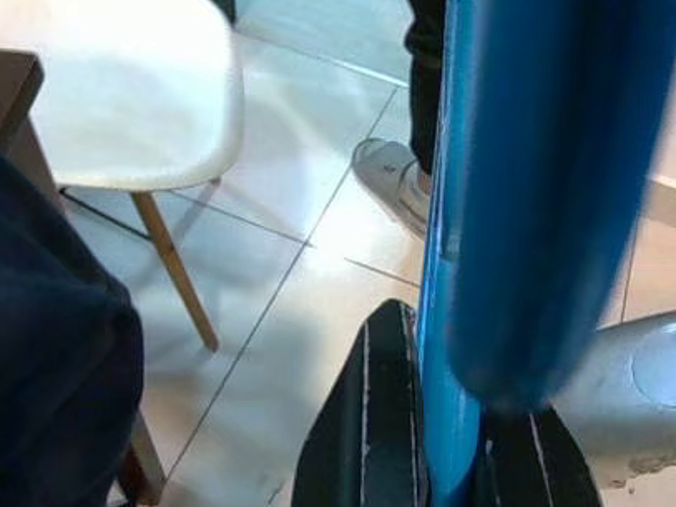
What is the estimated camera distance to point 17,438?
26.3 centimetres

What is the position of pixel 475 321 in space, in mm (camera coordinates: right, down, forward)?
(11, 6, 56)

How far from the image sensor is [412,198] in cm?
112.9

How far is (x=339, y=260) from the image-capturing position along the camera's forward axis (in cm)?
117.5

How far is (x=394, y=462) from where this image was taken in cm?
7.0

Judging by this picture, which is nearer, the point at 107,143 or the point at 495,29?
the point at 495,29

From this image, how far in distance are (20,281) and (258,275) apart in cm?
86.9

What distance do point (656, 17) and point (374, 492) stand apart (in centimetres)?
4.9

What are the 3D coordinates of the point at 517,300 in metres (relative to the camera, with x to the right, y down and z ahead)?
(0.014, 0.004, 0.053)

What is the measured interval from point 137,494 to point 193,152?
1.387 feet

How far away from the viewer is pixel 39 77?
15.84 inches

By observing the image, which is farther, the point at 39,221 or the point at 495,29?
the point at 39,221

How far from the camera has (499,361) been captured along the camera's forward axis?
0.056 meters

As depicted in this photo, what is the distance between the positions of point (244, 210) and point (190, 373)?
0.316m

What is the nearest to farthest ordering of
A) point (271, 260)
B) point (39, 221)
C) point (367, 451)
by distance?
point (367, 451)
point (39, 221)
point (271, 260)

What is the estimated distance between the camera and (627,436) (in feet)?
1.164

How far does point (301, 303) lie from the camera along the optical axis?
44.26 inches

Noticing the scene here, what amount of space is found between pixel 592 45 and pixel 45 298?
0.280 metres

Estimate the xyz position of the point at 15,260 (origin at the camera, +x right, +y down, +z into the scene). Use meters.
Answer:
(-0.134, 0.003, 0.292)

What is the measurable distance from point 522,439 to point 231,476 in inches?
37.30

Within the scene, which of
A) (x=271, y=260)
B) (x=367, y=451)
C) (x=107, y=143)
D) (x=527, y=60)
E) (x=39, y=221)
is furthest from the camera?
(x=271, y=260)

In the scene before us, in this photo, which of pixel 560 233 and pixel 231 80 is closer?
pixel 560 233

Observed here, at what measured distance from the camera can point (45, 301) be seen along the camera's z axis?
284 mm
